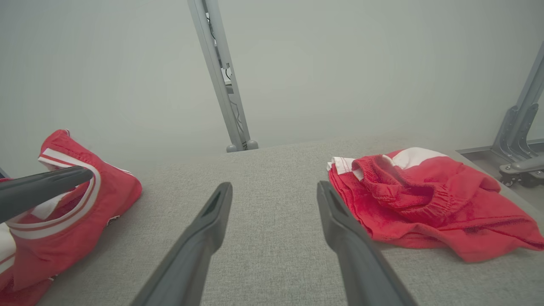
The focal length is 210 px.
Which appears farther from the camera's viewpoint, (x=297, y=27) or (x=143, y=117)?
(x=143, y=117)

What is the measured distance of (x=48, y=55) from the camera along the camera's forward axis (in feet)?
1.915

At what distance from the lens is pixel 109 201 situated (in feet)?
0.823

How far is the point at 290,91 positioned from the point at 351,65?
7.83 inches

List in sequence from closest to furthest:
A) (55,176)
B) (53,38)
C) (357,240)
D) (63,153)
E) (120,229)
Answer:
(357,240), (55,176), (63,153), (120,229), (53,38)

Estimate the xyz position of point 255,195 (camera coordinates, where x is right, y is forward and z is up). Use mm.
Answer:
(-22, 295, -59)

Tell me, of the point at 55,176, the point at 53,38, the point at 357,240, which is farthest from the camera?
the point at 53,38

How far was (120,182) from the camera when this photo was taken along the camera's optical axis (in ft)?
0.879

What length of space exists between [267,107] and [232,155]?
0.308m

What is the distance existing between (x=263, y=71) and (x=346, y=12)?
275 millimetres

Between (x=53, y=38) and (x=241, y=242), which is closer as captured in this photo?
(x=241, y=242)

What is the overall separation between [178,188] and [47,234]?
0.167m

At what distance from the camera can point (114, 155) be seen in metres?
0.766

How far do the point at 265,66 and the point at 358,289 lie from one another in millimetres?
644

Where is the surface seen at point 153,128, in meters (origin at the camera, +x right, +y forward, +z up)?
(-0.401, 0.717, 0.085)

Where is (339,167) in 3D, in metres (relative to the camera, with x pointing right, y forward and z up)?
(0.098, 0.298, -0.020)

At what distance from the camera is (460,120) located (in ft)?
2.343

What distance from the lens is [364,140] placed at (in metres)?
0.412

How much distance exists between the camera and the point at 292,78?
2.124 ft

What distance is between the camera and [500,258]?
0.178m

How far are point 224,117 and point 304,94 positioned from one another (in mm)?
273

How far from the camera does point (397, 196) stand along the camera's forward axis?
0.689 ft

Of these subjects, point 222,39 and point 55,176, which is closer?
point 55,176
